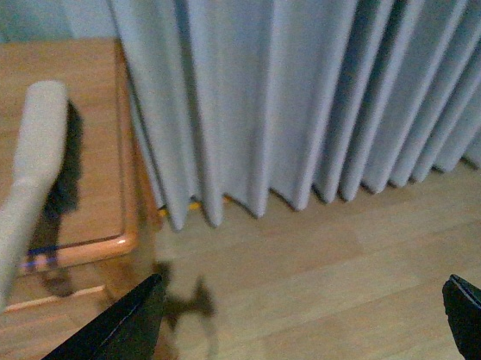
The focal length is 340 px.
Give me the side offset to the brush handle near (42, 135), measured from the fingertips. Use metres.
0.231m to the left

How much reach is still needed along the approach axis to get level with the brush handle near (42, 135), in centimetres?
24.3cm

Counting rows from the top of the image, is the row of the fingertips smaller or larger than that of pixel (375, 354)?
smaller

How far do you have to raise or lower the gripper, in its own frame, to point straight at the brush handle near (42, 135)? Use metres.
0.031m down

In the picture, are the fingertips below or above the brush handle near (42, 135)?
below

